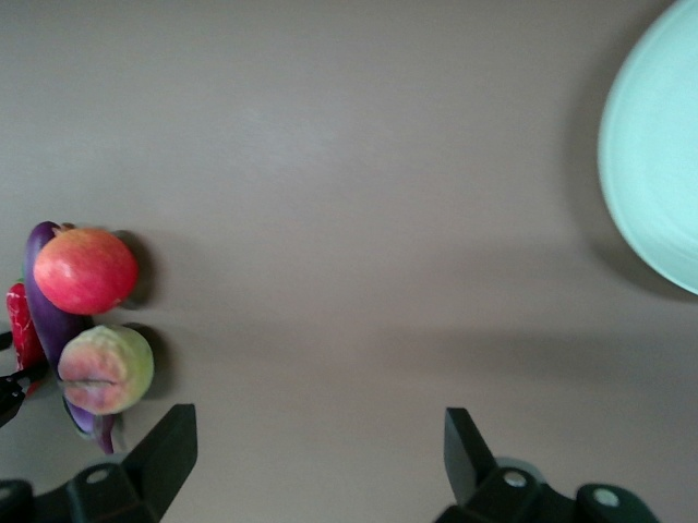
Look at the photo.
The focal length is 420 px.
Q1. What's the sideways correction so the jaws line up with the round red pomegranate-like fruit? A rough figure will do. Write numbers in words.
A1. left by two hundred fifteen millimetres

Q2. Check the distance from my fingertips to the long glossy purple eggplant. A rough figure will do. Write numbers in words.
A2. three hundred fifty-four millimetres

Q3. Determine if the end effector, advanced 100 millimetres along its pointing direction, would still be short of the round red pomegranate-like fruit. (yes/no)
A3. yes

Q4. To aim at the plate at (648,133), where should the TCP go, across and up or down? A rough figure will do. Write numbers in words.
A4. right by two hundred twenty-two millimetres and up by one hundred thirty-five millimetres

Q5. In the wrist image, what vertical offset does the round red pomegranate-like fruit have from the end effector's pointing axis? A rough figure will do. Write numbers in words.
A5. up by thirty-one millimetres

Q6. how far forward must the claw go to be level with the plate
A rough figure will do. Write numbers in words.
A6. one hundred forty-seven millimetres

